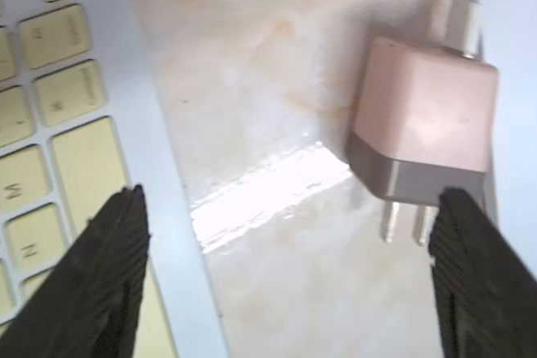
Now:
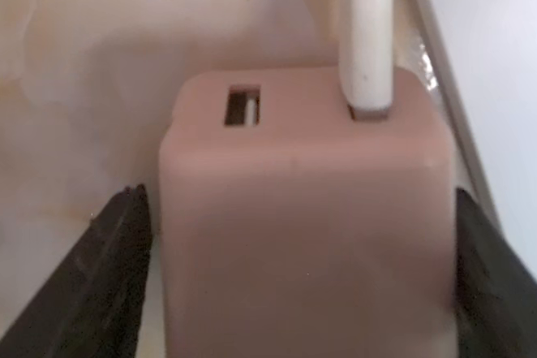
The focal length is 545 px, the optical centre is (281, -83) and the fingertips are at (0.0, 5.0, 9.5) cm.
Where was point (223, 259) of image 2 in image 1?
[420, 102]
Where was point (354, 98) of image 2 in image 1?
[463, 49]
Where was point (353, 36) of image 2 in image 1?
[469, 26]
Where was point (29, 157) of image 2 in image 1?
[285, 63]
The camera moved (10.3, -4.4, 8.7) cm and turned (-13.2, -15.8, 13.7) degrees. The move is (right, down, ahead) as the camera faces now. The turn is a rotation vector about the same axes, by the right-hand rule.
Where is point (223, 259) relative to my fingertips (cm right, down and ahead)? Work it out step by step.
Same point in image 1: (420, 102)
Lens distortion: small
With the camera's turn undone = (420, 102) rotated by (13.2, 15.8, -13.7) degrees = (615, -75)
Disparity in x = 615 - 223 = 392 px
Pixels from centre = 615 - 281 = 334 px
Depth = (focal length * move right - pixels from centre * move ahead) / disparity = (545 * 10.3 - 334 * 8.7) / 392 = (5613.5 - 2905.8) / 392 = 2707.7 / 392 = 6.9 cm
Right of the camera: about -0.7 cm
Down from the camera: about 4.1 cm
Offset = (right, down, depth) - fingertips = (-0.7, 4.1, 6.9) - (0.0, 5.0, 9.5) = (-0.7, -0.9, -2.6) cm
Would closing now pinch that exact spot? no
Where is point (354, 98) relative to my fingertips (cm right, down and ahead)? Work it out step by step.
Same point in image 1: (463, 49)
Lens distortion: small
With the camera's turn undone = (463, 49) rotated by (13.2, 15.8, -13.7) degrees = (661, -141)
Disparity in x = 661 - 354 = 307 px
Pixels from centre = 661 - 281 = 380 px
Depth = (focal length * move right - pixels from centre * move ahead) / disparity = (545 * 10.3 - 380 * 8.7) / 307 = (5613.5 - 3306) / 307 = 2307.5 / 307 = 7.5 cm
Right of the camera: about 1.0 cm
Down from the camera: about 2.3 cm
Offset = (right, down, depth) - fingertips = (1.0, 2.3, 7.5) - (0.0, 5.0, 9.5) = (1.0, -2.7, -2.0) cm
Would closing now pinch that exact spot? no
